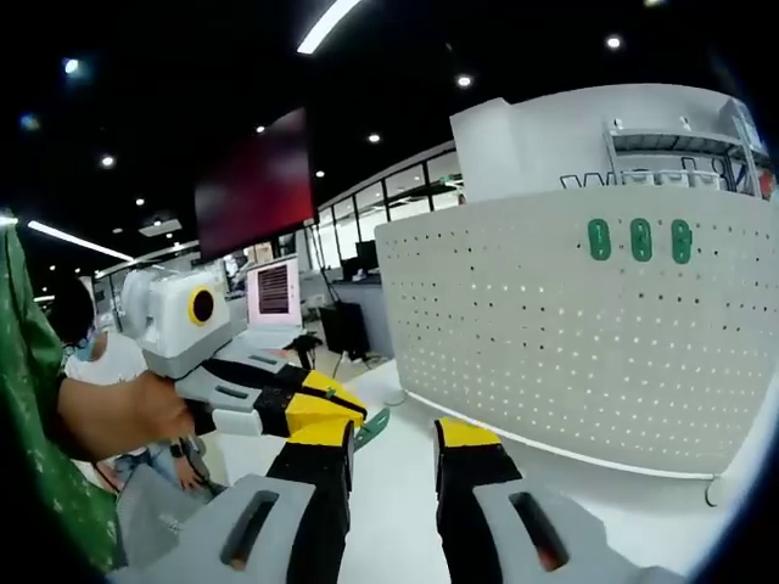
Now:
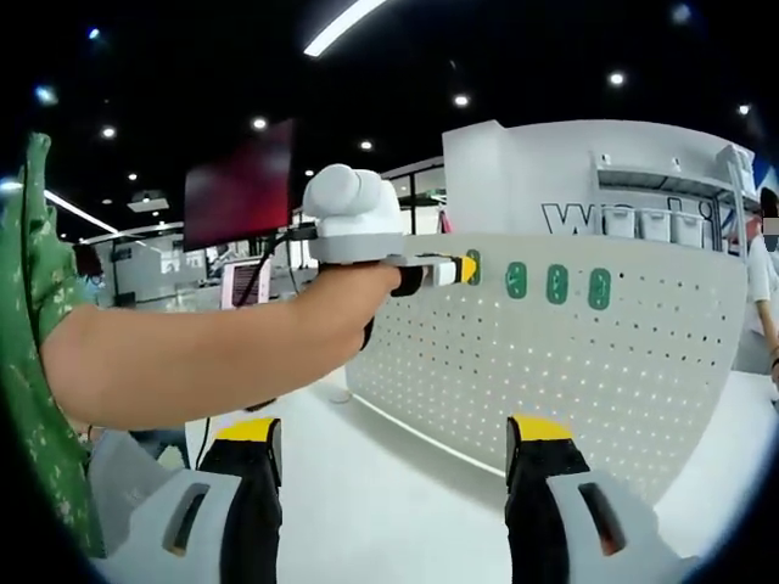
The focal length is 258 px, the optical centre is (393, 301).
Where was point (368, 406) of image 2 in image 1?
[426, 406]
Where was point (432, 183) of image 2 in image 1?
[446, 169]
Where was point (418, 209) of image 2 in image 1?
[435, 197]
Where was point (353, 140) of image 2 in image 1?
[361, 134]
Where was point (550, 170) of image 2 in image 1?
[563, 142]
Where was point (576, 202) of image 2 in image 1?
[594, 171]
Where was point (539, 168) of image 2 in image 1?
[552, 141]
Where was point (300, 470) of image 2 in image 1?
[362, 489]
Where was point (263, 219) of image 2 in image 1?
[283, 218]
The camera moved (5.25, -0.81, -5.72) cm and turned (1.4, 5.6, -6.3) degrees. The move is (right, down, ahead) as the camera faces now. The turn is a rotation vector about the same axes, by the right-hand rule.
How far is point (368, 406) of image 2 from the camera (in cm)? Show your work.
Match in image 1: (426, 406)
Lens distortion: too large to triangulate
Depth ≈ 56.2 cm
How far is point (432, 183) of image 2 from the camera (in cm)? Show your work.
Match in image 1: (446, 169)
Lens distortion: too large to triangulate
Depth ≈ 361.3 cm
